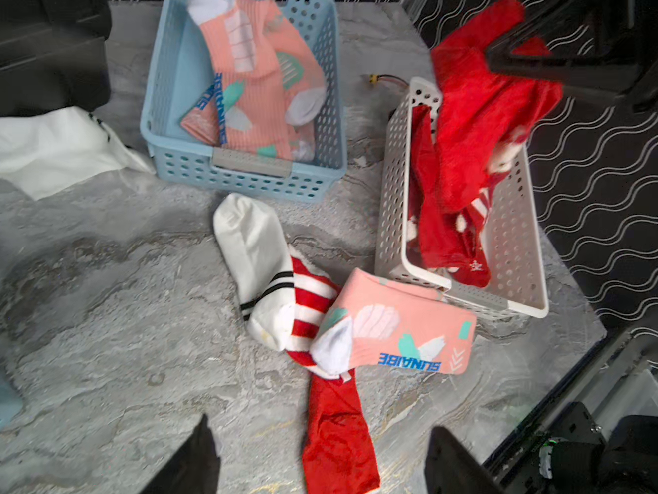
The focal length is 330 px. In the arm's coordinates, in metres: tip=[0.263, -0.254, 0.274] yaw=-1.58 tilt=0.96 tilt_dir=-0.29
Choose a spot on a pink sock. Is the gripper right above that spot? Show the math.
Pink sock: pixel (389, 325)
Where the gripper would land: (225, 432)
Error right in the picture ≈ 0.150 m
Error up in the picture ≈ 0.095 m
Picture right, in the arm's axes = (cos(yaw), sin(yaw)) = (cos(-1.58), sin(-1.58)) = (-0.009, -1.000)
Picture up, in the arm's axes = (-sin(yaw), cos(yaw)) = (1.000, -0.009)
Move = error right × picture right + error up × picture up = 0.150 × (-0.009, -1.000) + 0.095 × (1.000, -0.009) = (0.094, -0.151) m
Target = tip + move = (0.263, -0.254) + (0.094, -0.151) = (0.357, -0.405) m
Length of the move = √(0.094² + (-0.151)²) = 0.178 m
Lined up (within 0.02 m)? 0.178 ≥ 0.02, so no
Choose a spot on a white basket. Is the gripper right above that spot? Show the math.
White basket: pixel (528, 293)
Where the gripper would land: (225, 432)
Error right in the picture ≈ 0.355 m
Error up in the picture ≈ 0.148 m
Picture right, in the arm's axes = (cos(yaw), sin(yaw)) = (cos(-1.58), sin(-1.58)) = (-0.009, -1.000)
Picture up, in the arm's axes = (-sin(yaw), cos(yaw)) = (1.000, -0.009)
Move = error right × picture right + error up × picture up = 0.355 × (-0.009, -1.000) + 0.148 × (1.000, -0.009) = (0.145, -0.356) m
Target = tip + move = (0.263, -0.254) + (0.145, -0.356) = (0.408, -0.610) m
Length of the move = √(0.145² + (-0.356)²) = 0.384 m
Lined up (within 0.02 m)? 0.384 ≥ 0.02, so no
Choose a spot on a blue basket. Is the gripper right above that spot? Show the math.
Blue basket: pixel (189, 162)
Where the gripper would land: (225, 432)
Error right in the picture ≈ -0.069 m
Error up in the picture ≈ 0.238 m
Picture right, in the arm's axes = (cos(yaw), sin(yaw)) = (cos(-1.58), sin(-1.58)) = (-0.009, -1.000)
Picture up, in the arm's axes = (-sin(yaw), cos(yaw)) = (1.000, -0.009)
Move = error right × picture right + error up × picture up = -0.069 × (-0.009, -1.000) + 0.238 × (1.000, -0.009) = (0.239, 0.067) m
Target = tip + move = (0.263, -0.254) + (0.239, 0.067) = (0.502, -0.187) m
Length of the move = √(0.239² + 0.067²) = 0.248 m
Lined up (within 0.02 m)? 0.248 ≥ 0.02, so no
